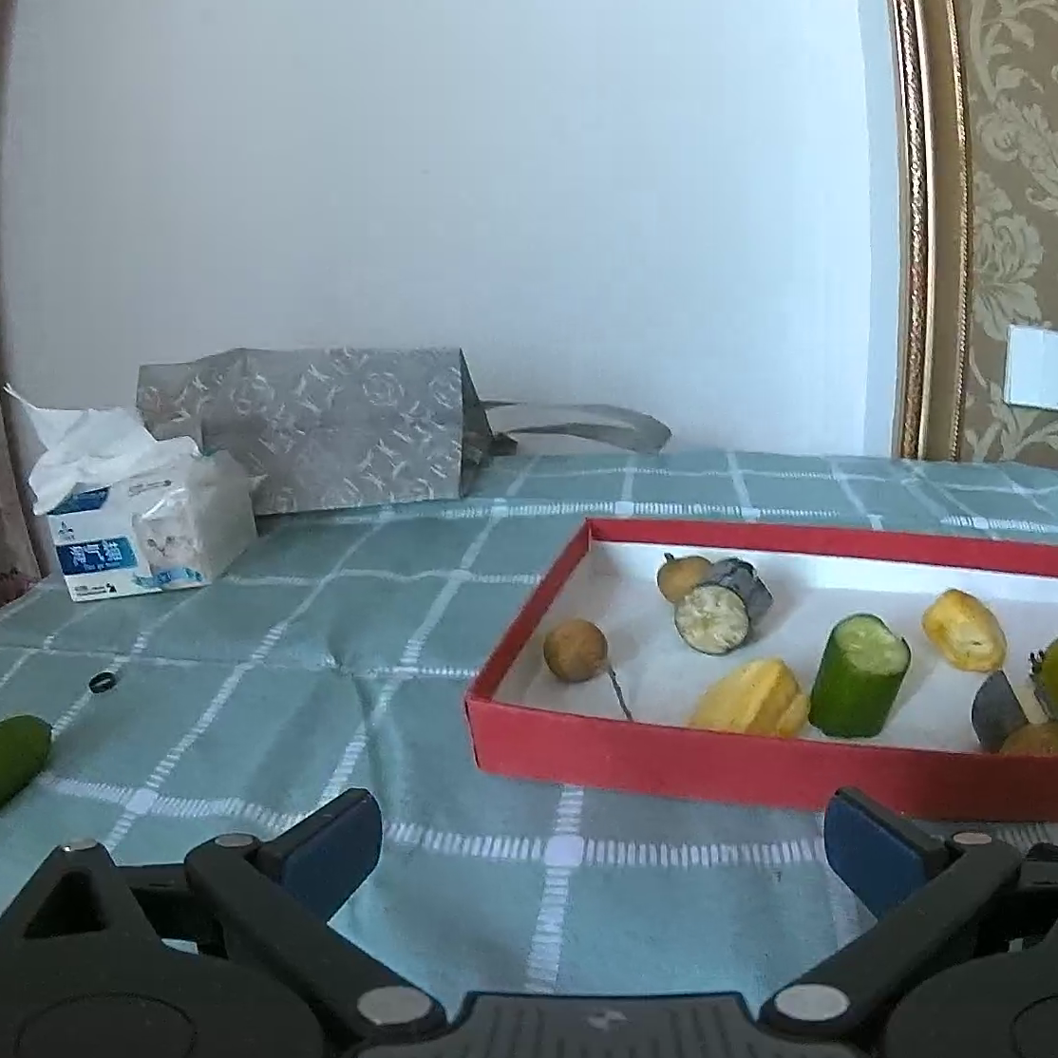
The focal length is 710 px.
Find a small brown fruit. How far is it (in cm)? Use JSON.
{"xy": [576, 647], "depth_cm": 30.1}
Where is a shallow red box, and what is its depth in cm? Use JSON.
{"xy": [519, 741], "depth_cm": 24.7}
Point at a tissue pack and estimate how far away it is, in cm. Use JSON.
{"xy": [171, 526], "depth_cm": 39.5}
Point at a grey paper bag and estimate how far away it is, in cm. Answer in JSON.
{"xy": [334, 428], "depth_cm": 50.4}
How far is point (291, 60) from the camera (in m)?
0.59
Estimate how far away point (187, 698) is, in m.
0.31
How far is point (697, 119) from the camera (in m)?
0.63
